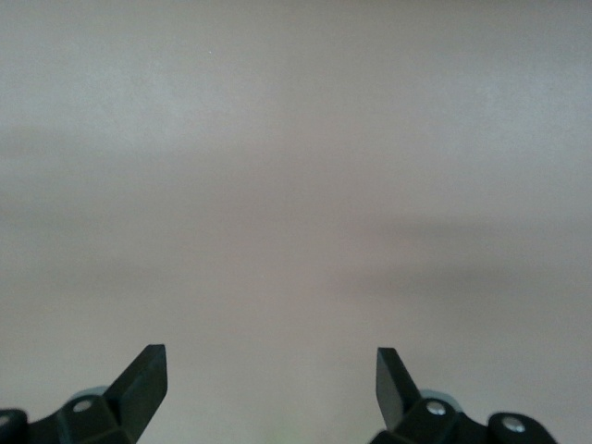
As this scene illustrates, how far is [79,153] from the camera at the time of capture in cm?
54.2

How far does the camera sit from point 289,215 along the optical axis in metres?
0.561

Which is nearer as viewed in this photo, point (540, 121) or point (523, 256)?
point (540, 121)

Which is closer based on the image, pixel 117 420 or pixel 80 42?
pixel 117 420

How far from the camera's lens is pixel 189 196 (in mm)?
556

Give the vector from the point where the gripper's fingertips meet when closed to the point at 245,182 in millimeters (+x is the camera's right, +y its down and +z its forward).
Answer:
(-70, -122, 386)

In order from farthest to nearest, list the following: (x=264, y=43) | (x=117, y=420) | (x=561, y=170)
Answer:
(x=561, y=170)
(x=264, y=43)
(x=117, y=420)

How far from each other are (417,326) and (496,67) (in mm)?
415

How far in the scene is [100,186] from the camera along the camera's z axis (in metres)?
0.554

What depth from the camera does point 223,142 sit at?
0.537 meters

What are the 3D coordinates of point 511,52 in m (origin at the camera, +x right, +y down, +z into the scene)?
(0.304, -0.244, 0.505)

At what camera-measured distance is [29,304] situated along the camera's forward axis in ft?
1.964

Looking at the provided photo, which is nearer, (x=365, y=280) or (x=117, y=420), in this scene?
(x=117, y=420)

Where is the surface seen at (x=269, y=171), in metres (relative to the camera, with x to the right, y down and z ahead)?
(-0.044, -0.079, 0.546)

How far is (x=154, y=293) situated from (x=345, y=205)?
0.346 m

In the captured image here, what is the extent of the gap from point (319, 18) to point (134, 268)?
0.476m

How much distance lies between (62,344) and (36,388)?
0.107m

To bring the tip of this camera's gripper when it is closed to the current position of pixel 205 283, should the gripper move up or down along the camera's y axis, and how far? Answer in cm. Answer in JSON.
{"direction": "down", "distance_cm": 3.9}

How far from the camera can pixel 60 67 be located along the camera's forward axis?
51.5cm

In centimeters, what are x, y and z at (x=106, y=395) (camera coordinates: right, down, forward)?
(-6.2, 5.5, 11.4)

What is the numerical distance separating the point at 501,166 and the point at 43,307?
2.549 ft

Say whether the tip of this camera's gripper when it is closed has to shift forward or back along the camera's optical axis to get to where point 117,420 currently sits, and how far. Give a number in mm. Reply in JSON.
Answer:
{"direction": "back", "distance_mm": 55}

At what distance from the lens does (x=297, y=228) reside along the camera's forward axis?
56.5 centimetres

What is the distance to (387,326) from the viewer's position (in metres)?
0.600

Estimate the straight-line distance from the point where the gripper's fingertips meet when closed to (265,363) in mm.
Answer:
492

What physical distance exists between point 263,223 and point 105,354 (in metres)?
0.365

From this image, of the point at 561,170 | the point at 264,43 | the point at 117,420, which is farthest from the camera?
the point at 561,170
